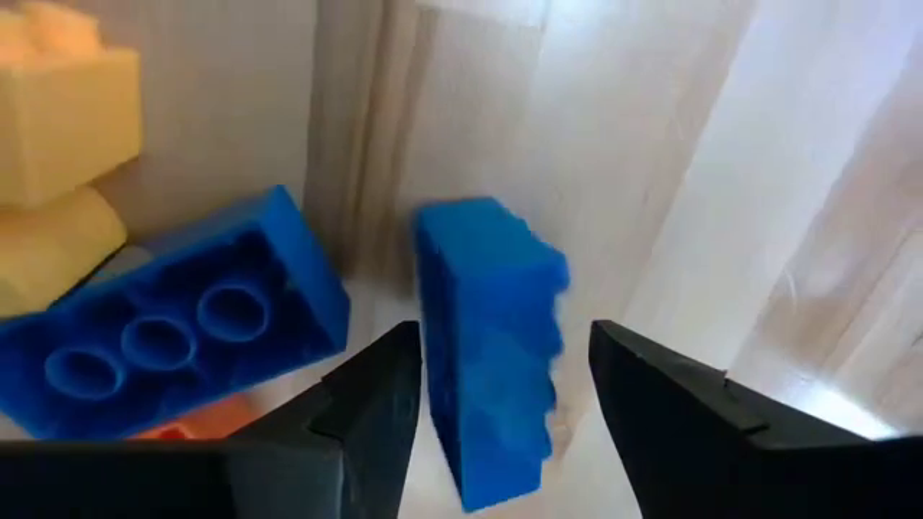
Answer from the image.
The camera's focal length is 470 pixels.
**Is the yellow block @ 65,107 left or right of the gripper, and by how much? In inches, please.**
Left 2.8 inches

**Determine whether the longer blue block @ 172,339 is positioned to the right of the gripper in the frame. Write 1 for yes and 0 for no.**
0

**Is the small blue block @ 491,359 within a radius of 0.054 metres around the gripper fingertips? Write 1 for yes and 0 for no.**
1

